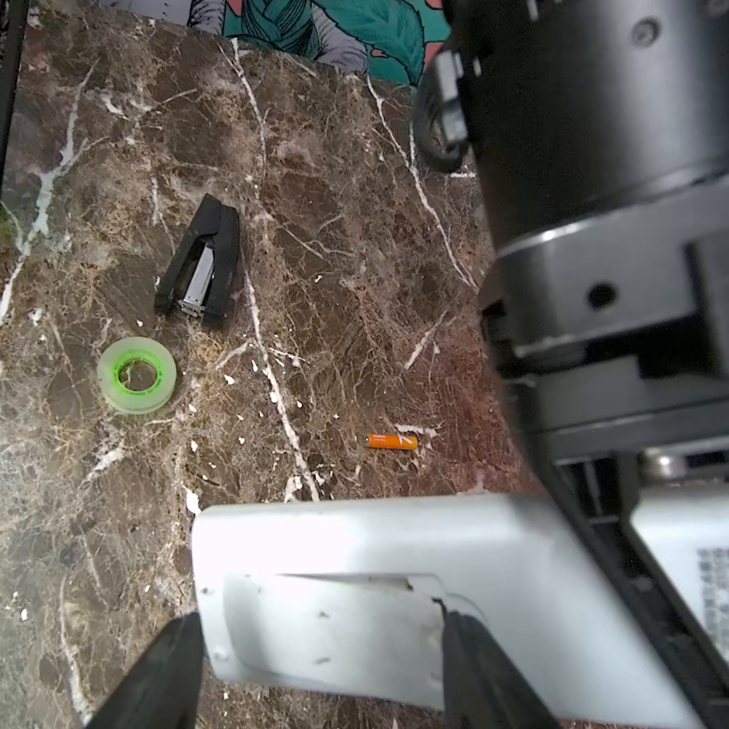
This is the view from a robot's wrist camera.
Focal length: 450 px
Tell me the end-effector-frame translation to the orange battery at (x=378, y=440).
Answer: Right 5.2 centimeters / down 11.2 centimeters / forward 24.0 centimeters.
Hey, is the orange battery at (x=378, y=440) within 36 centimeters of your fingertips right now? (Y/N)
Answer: Y.
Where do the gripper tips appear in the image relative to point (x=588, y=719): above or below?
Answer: Above.
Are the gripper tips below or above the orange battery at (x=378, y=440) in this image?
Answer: Below.
